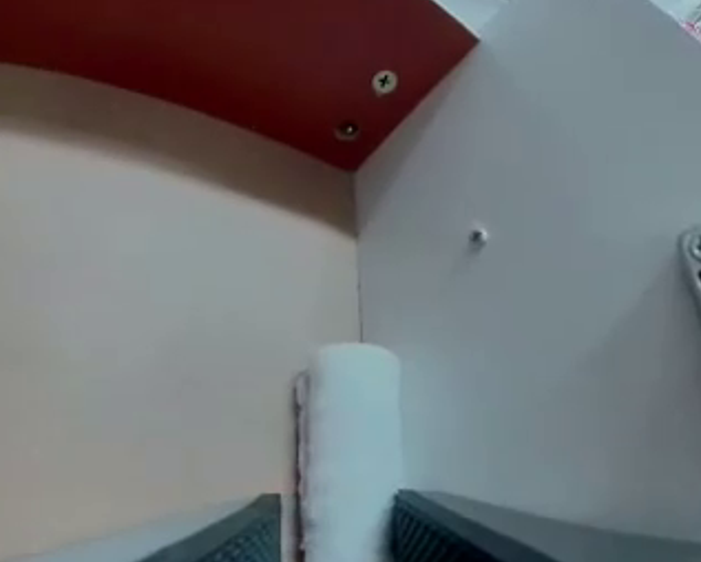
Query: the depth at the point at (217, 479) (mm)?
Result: The camera is 97 mm from the point at (217, 479).
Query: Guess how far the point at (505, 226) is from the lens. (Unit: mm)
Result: It's 99 mm away.
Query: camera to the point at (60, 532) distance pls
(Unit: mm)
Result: I'd estimate 67 mm.
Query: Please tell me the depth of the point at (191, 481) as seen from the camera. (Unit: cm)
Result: About 9.5 cm.
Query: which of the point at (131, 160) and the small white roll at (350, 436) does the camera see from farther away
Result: The point at (131, 160).
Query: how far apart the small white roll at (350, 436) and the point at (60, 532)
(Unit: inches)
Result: Somewhere around 4.1 in.
